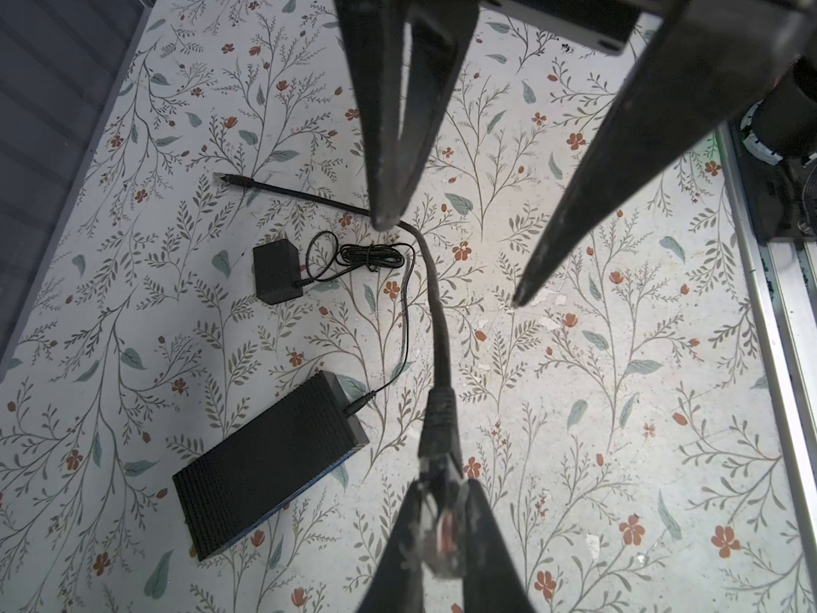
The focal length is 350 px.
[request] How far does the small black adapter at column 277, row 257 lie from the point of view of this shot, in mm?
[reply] 333 mm
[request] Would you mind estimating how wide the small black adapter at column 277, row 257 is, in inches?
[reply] 1.6 in
